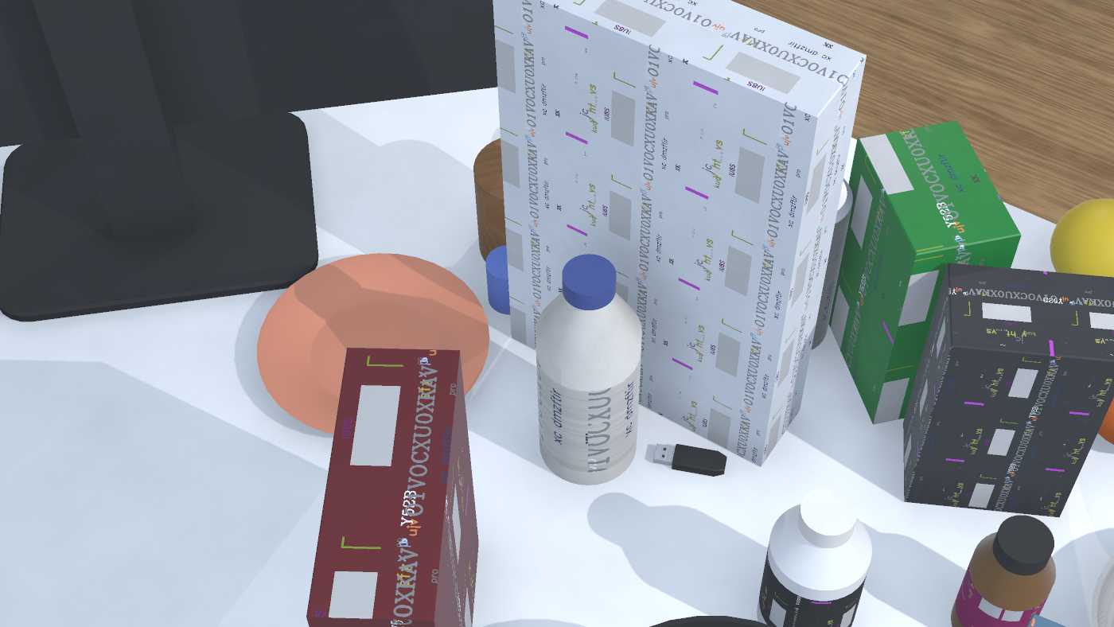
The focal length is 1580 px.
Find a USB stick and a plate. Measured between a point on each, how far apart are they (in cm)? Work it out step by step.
USB stick: at (691, 459), depth ~ 98.8 cm
Plate: at (364, 317), depth ~ 106.6 cm
Offset across the image ~ 23.1 cm
Depth offset = 106.6 - 98.8 = 7.8 cm
Distance = sqrt(offset across the image**2 + depth offset**2) = sqrt(23.1**2 + 7.8**2) = 24.4 cm
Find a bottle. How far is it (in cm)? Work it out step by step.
Position in the image: (816, 563)
Opposite edges: (767, 550), (867, 569)
Span in pixels = sqrt((867 - 767)**2 + (569 - 550)**2) = 102 px
Actual span ~ 5.4 cm
Depth = focal length * actual span / span in pixels = 1580 * 5.4 / 102 = 83.6 cm
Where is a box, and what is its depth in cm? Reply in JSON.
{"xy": [398, 496], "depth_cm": 75.4}
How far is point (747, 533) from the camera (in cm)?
96.3
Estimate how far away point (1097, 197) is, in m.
2.07
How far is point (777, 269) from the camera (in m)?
0.85
